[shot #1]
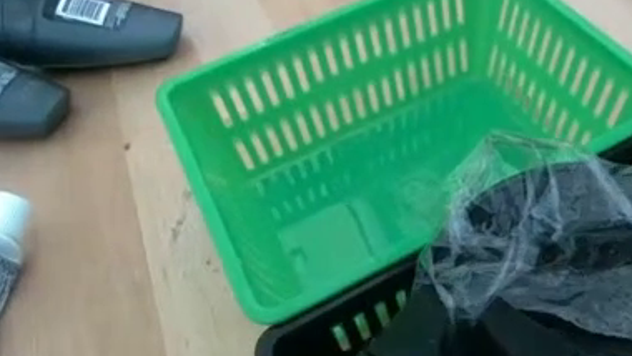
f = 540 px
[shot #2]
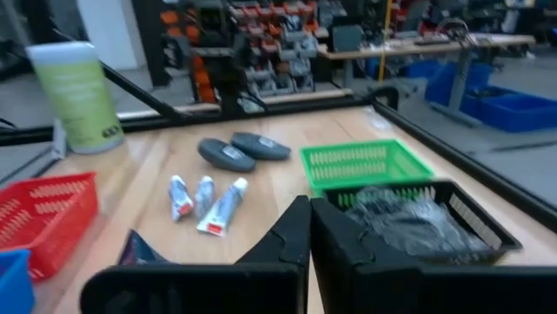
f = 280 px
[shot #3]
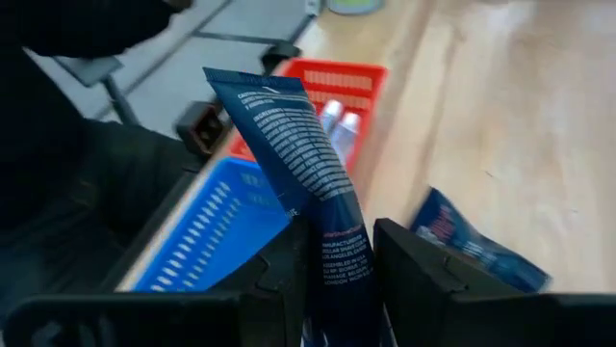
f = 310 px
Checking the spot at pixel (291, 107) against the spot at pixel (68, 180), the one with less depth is the spot at pixel (291, 107).
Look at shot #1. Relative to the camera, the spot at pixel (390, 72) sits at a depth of 24 cm.
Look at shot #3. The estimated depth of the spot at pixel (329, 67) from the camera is 34 cm.
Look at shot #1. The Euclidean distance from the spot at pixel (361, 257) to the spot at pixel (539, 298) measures 11 cm.
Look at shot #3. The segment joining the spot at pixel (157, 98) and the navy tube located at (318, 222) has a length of 192 cm.
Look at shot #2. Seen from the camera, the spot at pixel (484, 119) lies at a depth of 281 cm.
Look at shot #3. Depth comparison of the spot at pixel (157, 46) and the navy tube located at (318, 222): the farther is the spot at pixel (157, 46).
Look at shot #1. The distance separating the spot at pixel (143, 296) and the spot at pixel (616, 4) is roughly 28 cm.
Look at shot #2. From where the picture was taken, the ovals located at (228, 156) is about 48 cm away.
